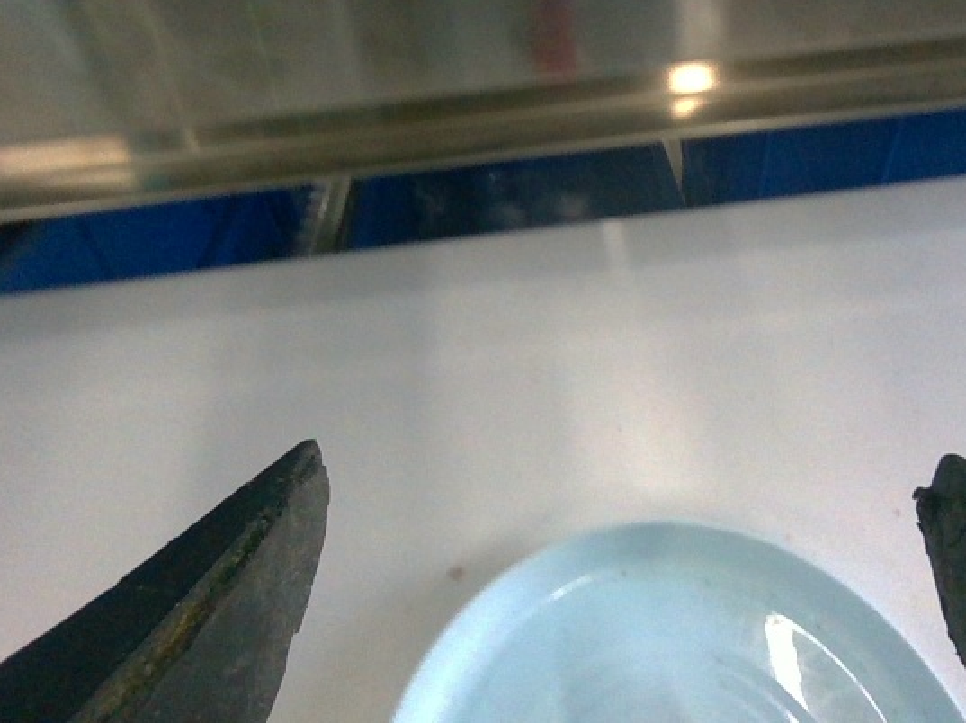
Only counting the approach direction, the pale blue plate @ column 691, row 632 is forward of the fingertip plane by 0.080 m.
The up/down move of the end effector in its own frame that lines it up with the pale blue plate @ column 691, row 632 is 0.149 m down.
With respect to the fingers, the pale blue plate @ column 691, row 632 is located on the right.
